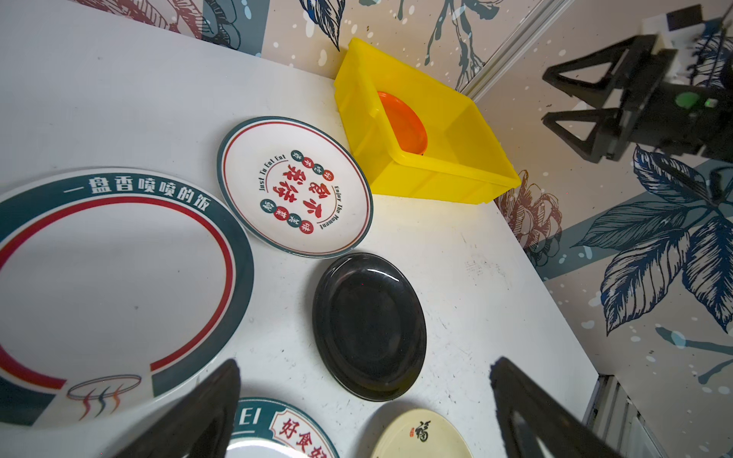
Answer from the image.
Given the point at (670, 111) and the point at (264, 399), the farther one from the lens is the point at (670, 111).
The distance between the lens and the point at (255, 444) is 0.20 m.
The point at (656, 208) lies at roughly 0.49 m from the camera.
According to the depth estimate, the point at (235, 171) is 0.29 m from the camera.
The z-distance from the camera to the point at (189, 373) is 0.19 m.
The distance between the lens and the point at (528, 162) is 0.65 m.
